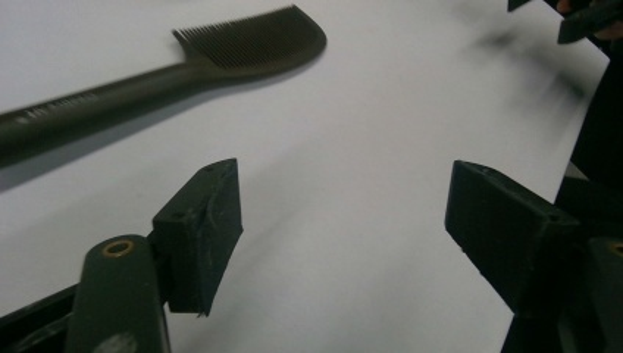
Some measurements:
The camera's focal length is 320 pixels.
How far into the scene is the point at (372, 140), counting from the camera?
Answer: about 21.4 cm
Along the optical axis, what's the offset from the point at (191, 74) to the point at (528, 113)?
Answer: about 13.7 cm
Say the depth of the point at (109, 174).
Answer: about 14.4 cm
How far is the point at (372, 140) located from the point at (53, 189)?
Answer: about 17.3 cm
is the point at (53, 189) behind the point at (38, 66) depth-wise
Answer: no
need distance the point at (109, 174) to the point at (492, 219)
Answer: about 15.3 cm
